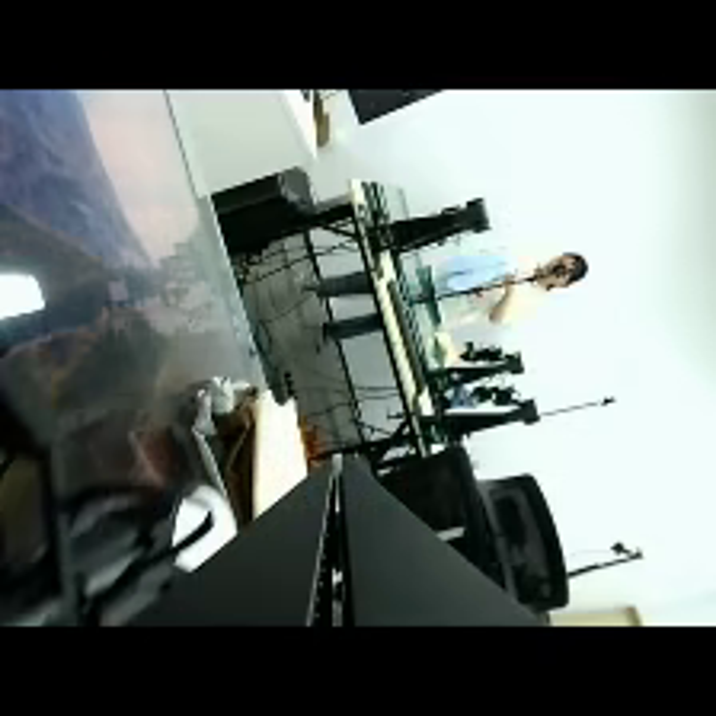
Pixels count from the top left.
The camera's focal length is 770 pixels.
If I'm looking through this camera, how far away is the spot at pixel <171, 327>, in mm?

approximately 971 mm

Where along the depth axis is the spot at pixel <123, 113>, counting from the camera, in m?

approximately 0.99 m

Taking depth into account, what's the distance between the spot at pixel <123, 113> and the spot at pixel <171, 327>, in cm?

approximately 29 cm

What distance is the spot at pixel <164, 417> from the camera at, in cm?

approximately 90 cm

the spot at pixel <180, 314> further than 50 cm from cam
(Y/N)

Y

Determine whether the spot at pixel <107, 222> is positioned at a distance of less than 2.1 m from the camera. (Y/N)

Y

